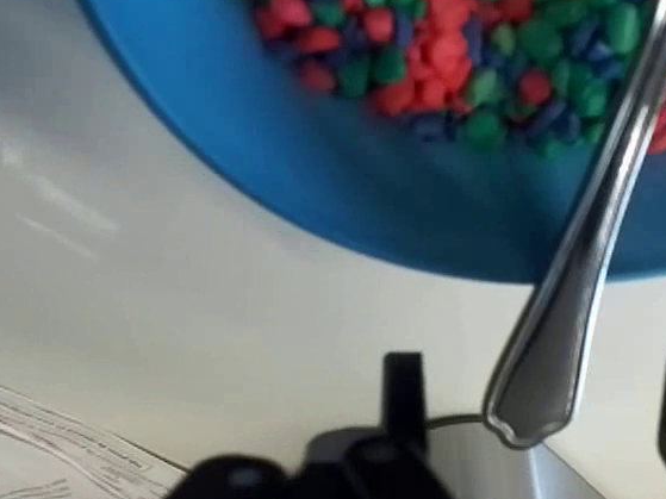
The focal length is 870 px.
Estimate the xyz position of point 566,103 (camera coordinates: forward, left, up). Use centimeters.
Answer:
(17.8, -4.7, 3.0)

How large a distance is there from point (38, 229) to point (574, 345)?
164 mm

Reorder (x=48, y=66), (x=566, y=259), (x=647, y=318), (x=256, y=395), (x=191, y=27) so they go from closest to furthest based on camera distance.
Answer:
(x=191, y=27)
(x=566, y=259)
(x=48, y=66)
(x=647, y=318)
(x=256, y=395)

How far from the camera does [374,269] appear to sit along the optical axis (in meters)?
0.281

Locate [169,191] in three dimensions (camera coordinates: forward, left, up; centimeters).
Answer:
(25.0, 4.5, 1.6)

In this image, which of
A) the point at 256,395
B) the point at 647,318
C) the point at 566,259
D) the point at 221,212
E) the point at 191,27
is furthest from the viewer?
the point at 256,395

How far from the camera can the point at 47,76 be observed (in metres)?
0.218

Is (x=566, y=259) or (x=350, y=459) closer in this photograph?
(x=350, y=459)

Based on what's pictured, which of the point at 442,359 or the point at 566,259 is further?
the point at 442,359

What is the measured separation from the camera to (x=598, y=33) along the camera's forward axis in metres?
0.169

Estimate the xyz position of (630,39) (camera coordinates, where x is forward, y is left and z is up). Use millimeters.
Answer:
(167, -57, 40)

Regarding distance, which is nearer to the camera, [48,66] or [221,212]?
[48,66]

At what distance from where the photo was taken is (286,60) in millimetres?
162

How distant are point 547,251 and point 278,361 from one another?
164 mm

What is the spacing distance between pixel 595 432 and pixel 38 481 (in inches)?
9.72

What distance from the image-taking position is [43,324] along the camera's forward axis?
302 mm

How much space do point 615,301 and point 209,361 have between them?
14.8cm

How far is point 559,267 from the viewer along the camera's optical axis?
169mm

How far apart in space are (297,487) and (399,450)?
16mm

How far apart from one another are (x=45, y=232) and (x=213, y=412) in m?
0.121

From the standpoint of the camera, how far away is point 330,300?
29.4cm

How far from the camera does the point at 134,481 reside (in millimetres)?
393

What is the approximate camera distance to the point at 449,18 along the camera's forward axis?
16.3 centimetres
